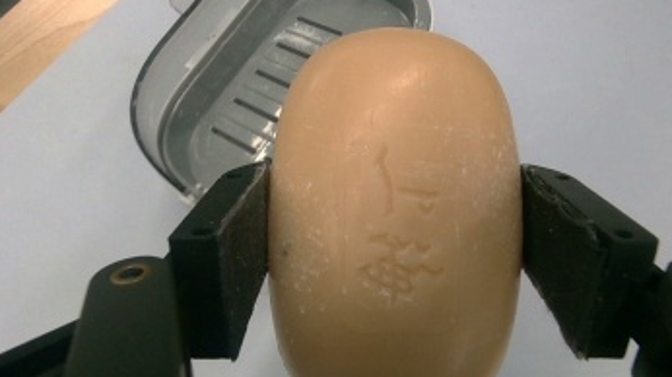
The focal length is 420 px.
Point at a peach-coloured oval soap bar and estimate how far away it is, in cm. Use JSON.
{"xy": [397, 181], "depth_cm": 8.0}
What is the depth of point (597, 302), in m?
0.073
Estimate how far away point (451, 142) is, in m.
0.084
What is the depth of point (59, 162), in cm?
20.8
